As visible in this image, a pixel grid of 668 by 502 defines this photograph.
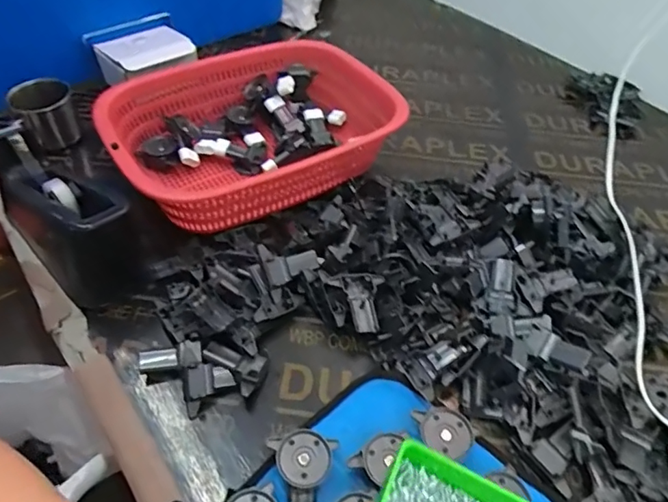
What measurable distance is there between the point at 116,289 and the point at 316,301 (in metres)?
0.21

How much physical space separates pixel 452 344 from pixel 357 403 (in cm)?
10.3

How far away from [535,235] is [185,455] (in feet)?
1.33

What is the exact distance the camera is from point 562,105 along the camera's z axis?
833 mm

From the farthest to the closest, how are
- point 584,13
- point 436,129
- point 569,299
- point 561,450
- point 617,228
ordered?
point 584,13 → point 436,129 → point 617,228 → point 569,299 → point 561,450

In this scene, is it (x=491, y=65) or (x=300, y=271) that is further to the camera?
(x=491, y=65)

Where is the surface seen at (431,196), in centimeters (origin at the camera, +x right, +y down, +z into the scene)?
(11.9, -6.6, 62.5)

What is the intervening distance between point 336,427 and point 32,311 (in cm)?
88.1

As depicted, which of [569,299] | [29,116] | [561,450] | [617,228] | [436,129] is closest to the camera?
[561,450]

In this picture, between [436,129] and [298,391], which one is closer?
[298,391]

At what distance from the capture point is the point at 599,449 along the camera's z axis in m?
0.43

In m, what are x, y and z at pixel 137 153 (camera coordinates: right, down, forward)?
(-0.248, -0.124, 0.633)

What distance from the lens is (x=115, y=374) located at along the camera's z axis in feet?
1.50

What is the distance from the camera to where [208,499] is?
15.81 inches

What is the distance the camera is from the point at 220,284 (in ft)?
1.65

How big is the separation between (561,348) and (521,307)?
62 mm

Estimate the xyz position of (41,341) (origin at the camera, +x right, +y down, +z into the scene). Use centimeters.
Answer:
(-64.0, 19.8, 109.7)

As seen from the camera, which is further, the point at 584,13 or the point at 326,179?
the point at 584,13

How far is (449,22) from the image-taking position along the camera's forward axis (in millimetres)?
985

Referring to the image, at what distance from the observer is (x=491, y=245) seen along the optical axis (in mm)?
562

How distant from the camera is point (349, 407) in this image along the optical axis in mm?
453

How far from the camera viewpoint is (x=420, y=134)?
29.14 inches

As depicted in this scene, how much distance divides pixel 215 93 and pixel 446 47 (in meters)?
0.49
